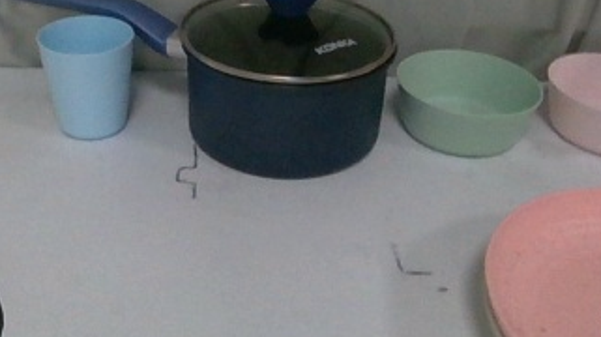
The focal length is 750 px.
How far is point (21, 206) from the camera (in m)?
0.545
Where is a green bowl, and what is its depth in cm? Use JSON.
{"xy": [448, 90], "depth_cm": 68.5}
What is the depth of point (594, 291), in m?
0.455
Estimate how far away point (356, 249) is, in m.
0.508
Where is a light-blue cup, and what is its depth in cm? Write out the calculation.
Pixel: (85, 49)
Edges: (86, 15), (86, 139)
Apparent size = 139 − 15 = 124 px
Physical size ≈ 10.4 cm
Depth = focal length × physical size ÷ apparent size = 750 × 10.4 ÷ 124 = 62.9 cm
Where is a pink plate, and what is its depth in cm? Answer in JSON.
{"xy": [560, 253], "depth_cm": 47.9}
